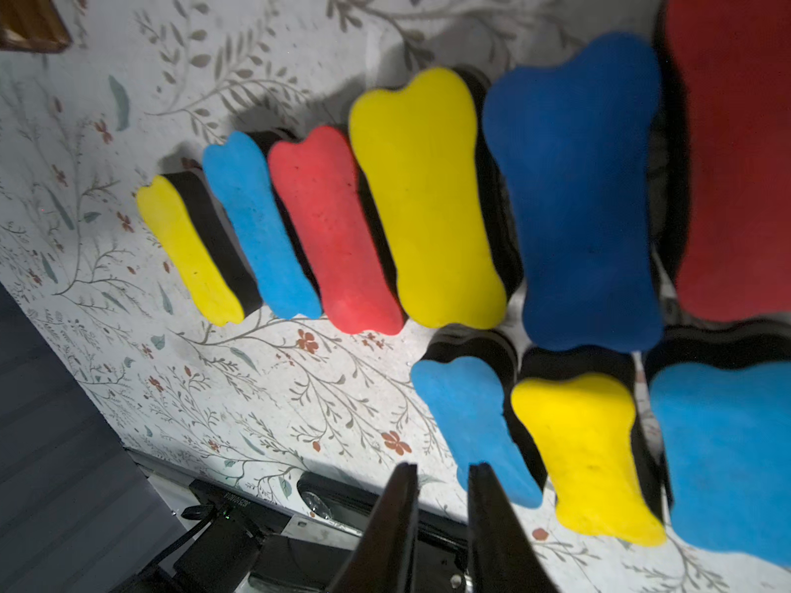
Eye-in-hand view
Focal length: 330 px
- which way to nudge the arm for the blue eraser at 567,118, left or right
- Confirmed: right.
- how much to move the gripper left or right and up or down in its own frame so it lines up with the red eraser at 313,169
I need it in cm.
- To center the red eraser at 313,169 on the tool axis, the gripper moves 4.3 cm to the left and 7.2 cm up.
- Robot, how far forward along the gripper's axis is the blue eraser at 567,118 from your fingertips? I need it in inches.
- 0.7 in more.
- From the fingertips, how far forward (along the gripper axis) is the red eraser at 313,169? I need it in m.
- Looks like 0.050 m.
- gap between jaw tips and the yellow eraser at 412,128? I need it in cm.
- Looks like 9.1 cm.
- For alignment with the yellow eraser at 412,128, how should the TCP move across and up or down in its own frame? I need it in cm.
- Shift 0.9 cm to the left and 8.4 cm up.
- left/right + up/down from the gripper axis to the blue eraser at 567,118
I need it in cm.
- The sideways and vertical offset from the gripper's axis to the blue eraser at 567,118 is 2.6 cm to the right and 8.7 cm up.
